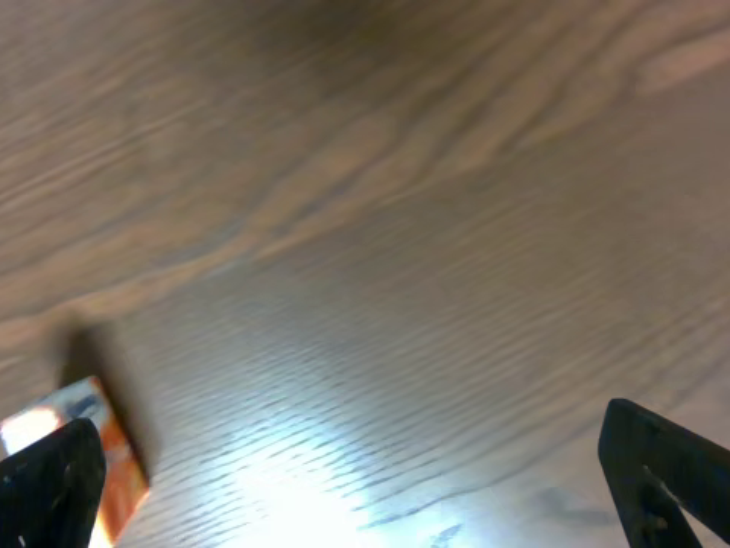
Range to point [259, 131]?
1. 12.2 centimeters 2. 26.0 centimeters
2
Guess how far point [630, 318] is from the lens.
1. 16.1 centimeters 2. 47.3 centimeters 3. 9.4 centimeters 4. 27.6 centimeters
4
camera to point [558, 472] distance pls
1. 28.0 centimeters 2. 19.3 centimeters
1
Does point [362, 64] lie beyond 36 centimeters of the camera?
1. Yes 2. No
2
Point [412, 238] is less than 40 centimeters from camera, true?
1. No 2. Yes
2
